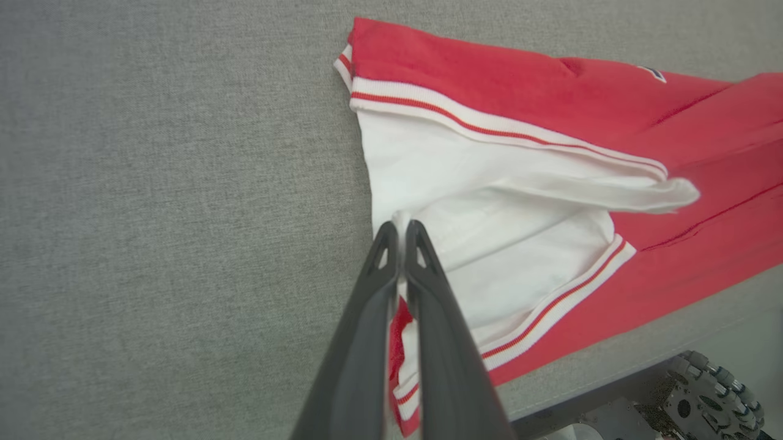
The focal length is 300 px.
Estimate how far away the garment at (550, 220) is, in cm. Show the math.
Physical span ≈ 19.6 cm
Opposite edges: (531, 368), (572, 58)
Apparent span = √((572 - 531)² + (368 - 58)²) = 313 px
Depth = focal length × physical span / apparent span = 300 × 19.6 / 313 = 18.8 cm
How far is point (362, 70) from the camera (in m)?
0.162
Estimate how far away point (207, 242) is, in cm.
14.7
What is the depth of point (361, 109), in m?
0.162
